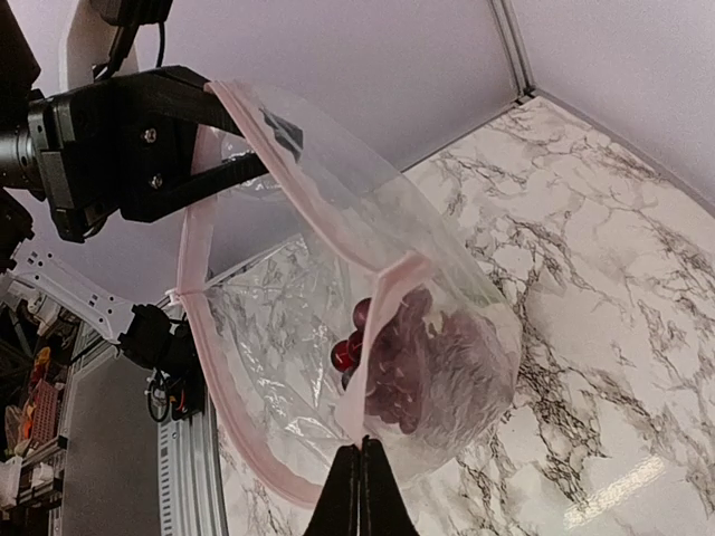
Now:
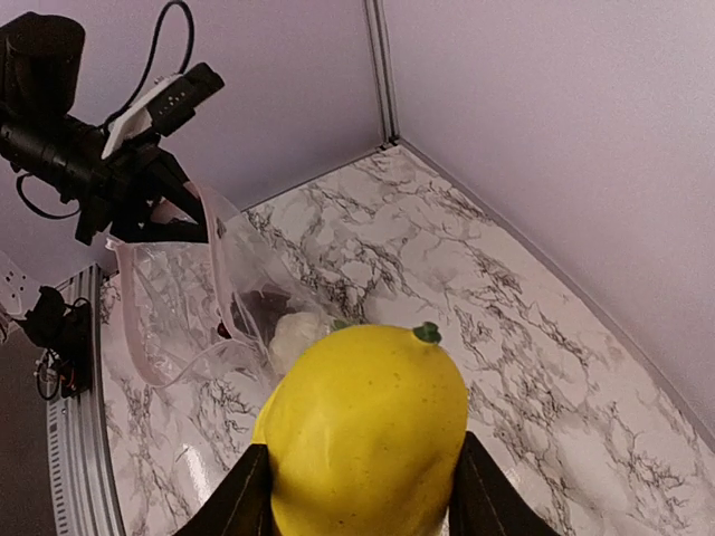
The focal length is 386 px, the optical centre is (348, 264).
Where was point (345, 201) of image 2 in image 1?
[487, 170]
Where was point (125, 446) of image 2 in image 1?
[239, 479]
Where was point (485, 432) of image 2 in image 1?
[675, 476]
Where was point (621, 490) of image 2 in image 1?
out of view
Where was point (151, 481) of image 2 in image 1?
[266, 523]
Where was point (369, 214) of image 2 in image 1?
[519, 184]
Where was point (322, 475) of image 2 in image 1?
moved
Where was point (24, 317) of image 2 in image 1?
[117, 341]
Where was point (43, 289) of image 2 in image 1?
[136, 308]
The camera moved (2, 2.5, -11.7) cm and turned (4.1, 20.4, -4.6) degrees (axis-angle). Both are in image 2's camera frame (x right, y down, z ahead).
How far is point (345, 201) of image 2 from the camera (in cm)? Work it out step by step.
In image 1: (487, 170)
Lens distortion: too large to triangulate
Estimated depth ≈ 70.2 cm
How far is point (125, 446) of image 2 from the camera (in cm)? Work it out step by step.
In image 1: (239, 479)
Lens distortion: too large to triangulate
Estimated depth ≈ 44.6 cm
